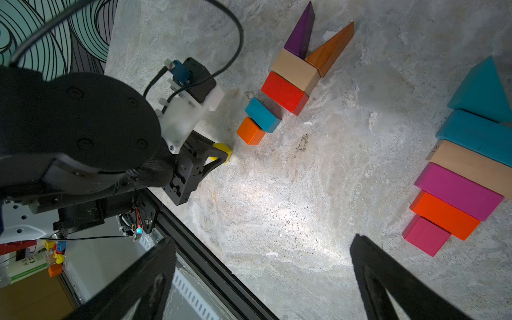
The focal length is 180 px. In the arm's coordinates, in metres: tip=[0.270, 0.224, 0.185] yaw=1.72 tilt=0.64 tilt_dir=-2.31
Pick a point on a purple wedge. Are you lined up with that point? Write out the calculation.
Purple wedge: at (301, 33)
Where the gripper would land if lowered vertically: (314, 198)
Error right in the image ≈ -0.012 m
Error up in the image ≈ 0.208 m
Image right, in the arm's axes = (cos(yaw), sin(yaw)) = (cos(1.72), sin(1.72)) = (-0.149, 0.989)
Image up, in the arm's axes = (-sin(yaw), cos(yaw)) = (-0.989, -0.149)
Move = error right · image right + error up · image up = -0.012 · (-0.149, 0.989) + 0.208 · (-0.989, -0.149) = (-0.204, -0.043) m
New position = tip + move = (0.270, 0.224) + (-0.204, -0.043) = (0.066, 0.181) m
Distance to move = √((-0.204)² + (-0.043)²) = 0.208 m
Lined up (within 0.02 m)? 0.208 ≥ 0.02, so no
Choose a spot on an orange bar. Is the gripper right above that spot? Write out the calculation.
Orange bar: at (444, 214)
Where the gripper would land if lowered vertically: (314, 198)
Error right in the image ≈ 0.135 m
Error up in the image ≈ -0.003 m
Image right, in the arm's axes = (cos(yaw), sin(yaw)) = (cos(1.72), sin(1.72)) = (-0.149, 0.989)
Image up, in the arm's axes = (-sin(yaw), cos(yaw)) = (-0.989, -0.149)
Move = error right · image right + error up · image up = 0.135 · (-0.149, 0.989) + (-0.003) · (-0.989, -0.149) = (-0.017, 0.134) m
New position = tip + move = (0.270, 0.224) + (-0.017, 0.134) = (0.253, 0.358) m
Distance to move = √((-0.017)² + 0.134²) = 0.135 m
Lined up (within 0.02 m)? 0.135 ≥ 0.02, so no
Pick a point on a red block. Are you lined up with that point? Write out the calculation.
Red block: at (284, 91)
Where the gripper would land if lowered vertically: (314, 198)
Error right in the image ≈ -0.035 m
Error up in the image ≈ 0.139 m
Image right, in the arm's axes = (cos(yaw), sin(yaw)) = (cos(1.72), sin(1.72)) = (-0.149, 0.989)
Image up, in the arm's axes = (-sin(yaw), cos(yaw)) = (-0.989, -0.149)
Move = error right · image right + error up · image up = -0.035 · (-0.149, 0.989) + 0.139 · (-0.989, -0.149) = (-0.132, -0.055) m
New position = tip + move = (0.270, 0.224) + (-0.132, -0.055) = (0.138, 0.169) m
Distance to move = √((-0.132)² + (-0.055)²) = 0.143 m
Lined up (within 0.02 m)? 0.143 ≥ 0.02, so no
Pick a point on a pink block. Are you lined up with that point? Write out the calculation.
Pink block: at (425, 235)
Where the gripper would land if lowered vertically: (314, 198)
Error right in the image ≈ 0.118 m
Error up in the image ≈ -0.027 m
Image right, in the arm's axes = (cos(yaw), sin(yaw)) = (cos(1.72), sin(1.72)) = (-0.149, 0.989)
Image up, in the arm's axes = (-sin(yaw), cos(yaw)) = (-0.989, -0.149)
Move = error right · image right + error up · image up = 0.118 · (-0.149, 0.989) + (-0.027) · (-0.989, -0.149) = (0.009, 0.121) m
New position = tip + move = (0.270, 0.224) + (0.009, 0.121) = (0.279, 0.345) m
Distance to move = √(0.009² + 0.121²) = 0.121 m
Lined up (within 0.02 m)? 0.121 ≥ 0.02, so no
